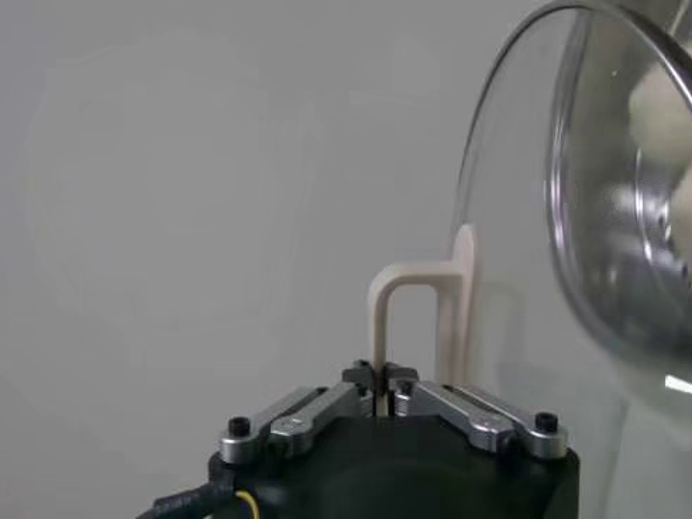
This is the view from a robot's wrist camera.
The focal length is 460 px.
Operator: Tell me the distance from the camera to the point at (154, 306).
a) 1177 millimeters
b) 2336 millimeters
c) 593 millimeters
d) 4639 millimeters
Robot: c) 593 millimeters
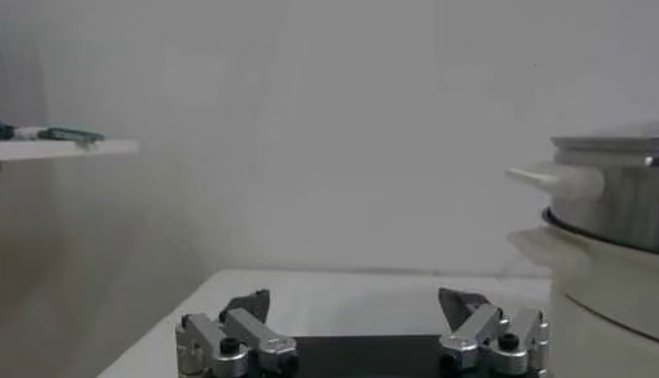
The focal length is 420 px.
Operator: Tell me the distance from the camera to the point at (492, 234).
a) 964 millimeters
b) 652 millimeters
Robot: b) 652 millimeters
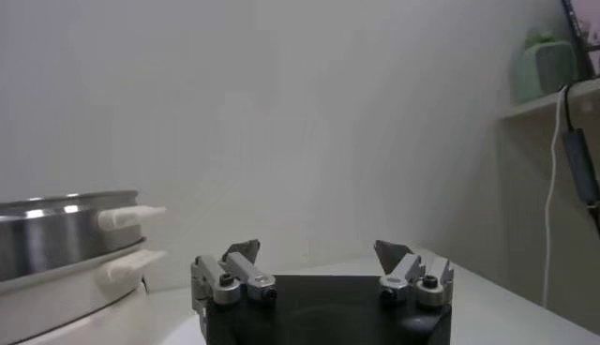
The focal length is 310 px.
Operator: Tell me the distance from the camera to the point at (539, 272).
a) 728 millimeters
b) 1534 millimeters
Robot: a) 728 millimeters
